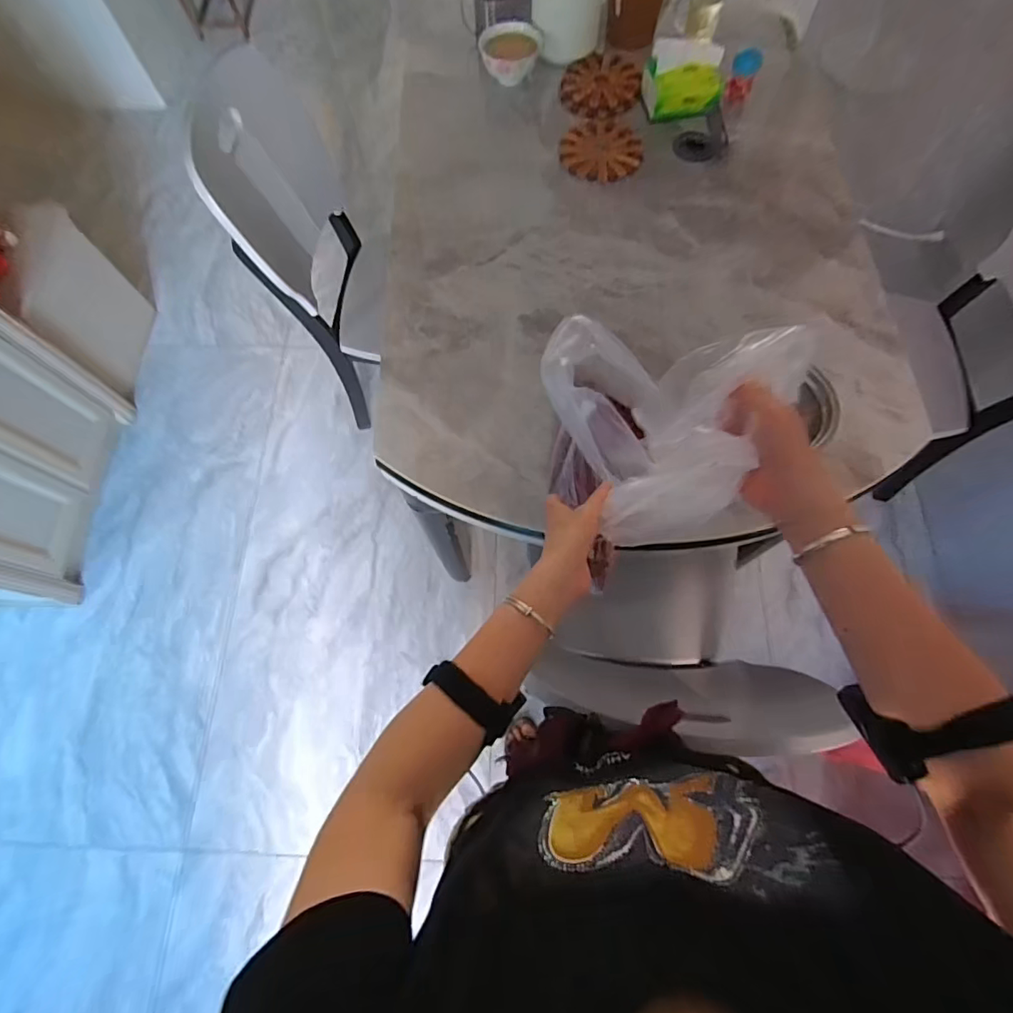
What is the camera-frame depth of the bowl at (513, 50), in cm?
105.1
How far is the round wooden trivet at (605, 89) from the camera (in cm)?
104.9
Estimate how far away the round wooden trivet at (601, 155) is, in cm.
99.5
